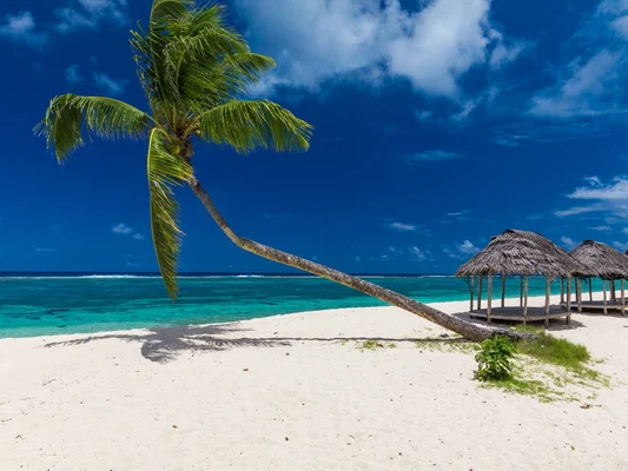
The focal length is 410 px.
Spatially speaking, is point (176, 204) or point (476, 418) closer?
point (476, 418)

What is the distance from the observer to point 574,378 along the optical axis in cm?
699

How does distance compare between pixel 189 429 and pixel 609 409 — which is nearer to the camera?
pixel 189 429

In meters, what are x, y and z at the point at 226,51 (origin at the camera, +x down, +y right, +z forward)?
(-4.04, -1.91, 9.04)

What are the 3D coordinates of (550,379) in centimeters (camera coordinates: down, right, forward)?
(237, 388, 678)

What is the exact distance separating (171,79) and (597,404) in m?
9.12

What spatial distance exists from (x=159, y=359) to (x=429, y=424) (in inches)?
195

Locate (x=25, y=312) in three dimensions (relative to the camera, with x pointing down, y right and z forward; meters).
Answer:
(3.49, -13.05, 18.63)

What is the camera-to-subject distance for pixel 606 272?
15408mm

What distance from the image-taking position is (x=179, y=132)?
9.00 m

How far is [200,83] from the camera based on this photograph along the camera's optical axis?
28.9 feet

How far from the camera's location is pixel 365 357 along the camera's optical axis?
313 inches

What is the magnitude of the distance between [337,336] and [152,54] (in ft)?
25.1

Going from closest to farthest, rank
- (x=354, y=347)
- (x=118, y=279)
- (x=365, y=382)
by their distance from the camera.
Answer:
1. (x=365, y=382)
2. (x=354, y=347)
3. (x=118, y=279)

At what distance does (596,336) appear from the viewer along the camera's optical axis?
38.9 ft

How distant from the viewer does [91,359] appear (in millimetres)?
7555

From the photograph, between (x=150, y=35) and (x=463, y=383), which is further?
(x=150, y=35)

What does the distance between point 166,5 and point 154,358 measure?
7.43 m

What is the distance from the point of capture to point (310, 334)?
408 inches

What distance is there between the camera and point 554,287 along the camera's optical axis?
56.2 m

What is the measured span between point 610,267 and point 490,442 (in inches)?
578

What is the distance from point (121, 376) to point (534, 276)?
1126 cm

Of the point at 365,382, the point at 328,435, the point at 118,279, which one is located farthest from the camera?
the point at 118,279
